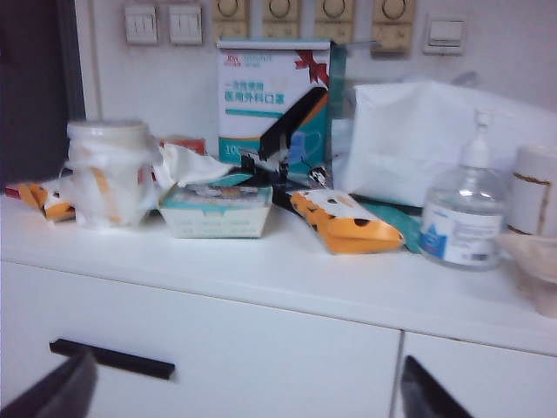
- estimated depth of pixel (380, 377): 35.5 centimeters
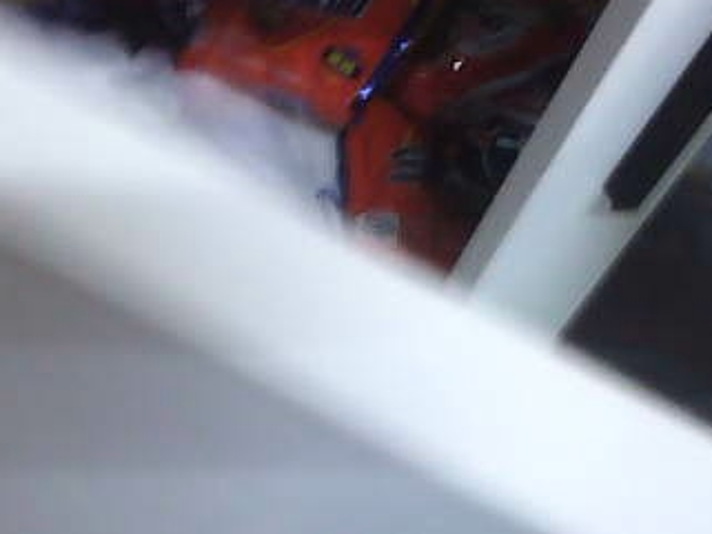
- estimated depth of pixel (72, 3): 66.3 centimeters
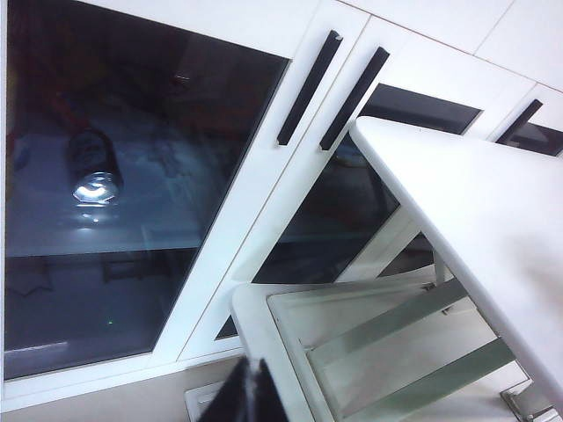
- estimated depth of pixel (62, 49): 35.4 centimeters
